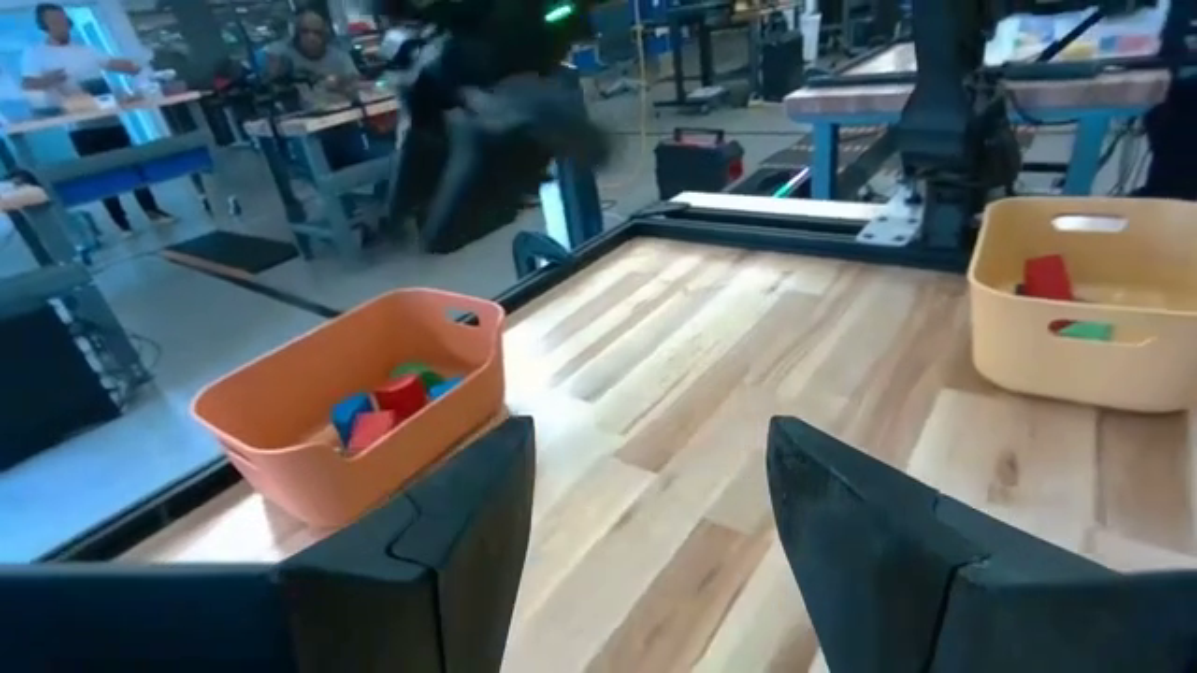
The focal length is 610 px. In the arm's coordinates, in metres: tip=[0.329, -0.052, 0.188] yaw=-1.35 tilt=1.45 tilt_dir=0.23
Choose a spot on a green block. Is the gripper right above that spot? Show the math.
Green block: at (1081, 329)
Where the gripper would land: below the image
Offset right in the image ~ 0.267 m
Offset up in the image ~ 0.239 m
Image right, in the arm's axes = (cos(yaw), sin(yaw)) = (cos(-1.35), sin(-1.35)) = (0.219, -0.976)
Image up, in the arm's axes = (-sin(yaw), cos(yaw)) = (0.976, 0.219)
Move = offset right * image right + offset up * image up = 0.267 * (0.219, -0.976) + 0.239 * (0.976, 0.219) = (0.292, -0.208) m
New position = tip + move = (0.329, -0.052) + (0.292, -0.208) = (0.621, -0.260) m
Distance to move = sqrt(0.292**2 + (-0.208)**2) = 0.359 m
Lined up (within 0.02 m)? 0.359 >= 0.02, so no
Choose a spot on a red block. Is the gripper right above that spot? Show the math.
Red block: at (401, 399)
Where the gripper would land: below the image
Offset right in the image ~ -0.193 m
Offset up in the image ~ 0.317 m
Image right, in the arm's axes = (cos(yaw), sin(yaw)) = (cos(-1.35), sin(-1.35)) = (0.219, -0.976)
Image up, in the arm's axes = (-sin(yaw), cos(yaw)) = (0.976, 0.219)
Move = offset right * image right + offset up * image up = -0.193 * (0.219, -0.976) + 0.317 * (0.976, 0.219) = (0.267, 0.258) m
New position = tip + move = (0.329, -0.052) + (0.267, 0.258) = (0.596, 0.206) m
Distance to move = sqrt(0.267**2 + 0.258**2) = 0.371 m
Lined up (within 0.02 m)? 0.371 >= 0.02, so no
